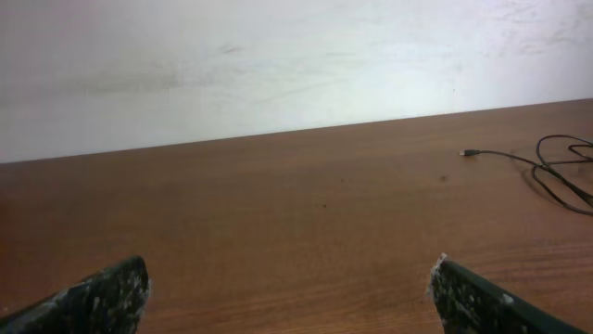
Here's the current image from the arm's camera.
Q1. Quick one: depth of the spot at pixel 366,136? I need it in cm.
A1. 57.9cm

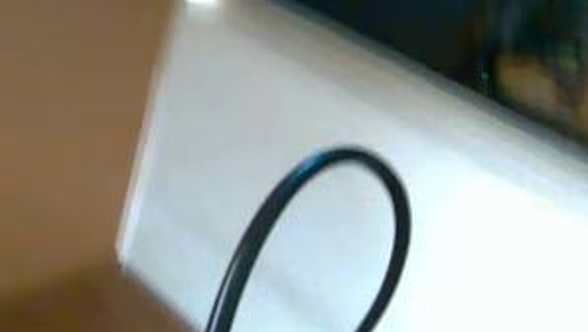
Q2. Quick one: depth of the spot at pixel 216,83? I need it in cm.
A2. 73.5cm

